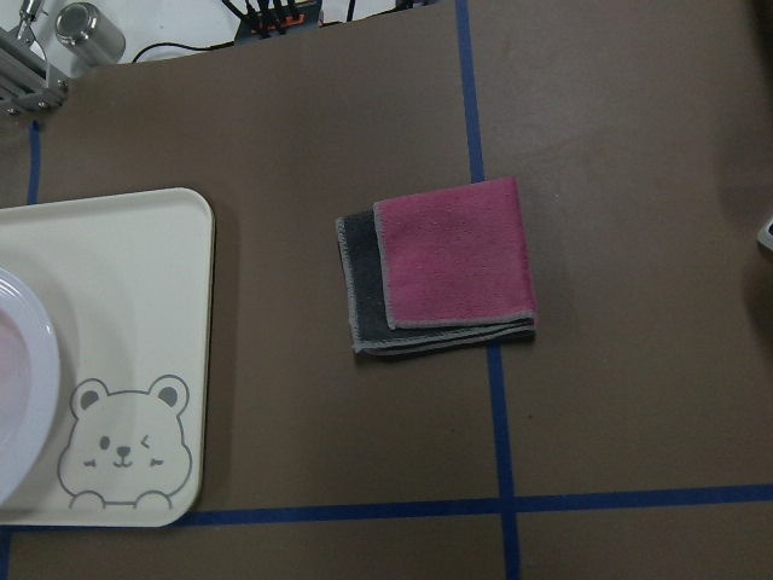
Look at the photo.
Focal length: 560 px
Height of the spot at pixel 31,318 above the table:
0.02 m
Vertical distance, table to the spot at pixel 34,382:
0.02 m
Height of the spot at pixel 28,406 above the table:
0.02 m
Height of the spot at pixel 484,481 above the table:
0.00 m
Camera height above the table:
0.41 m
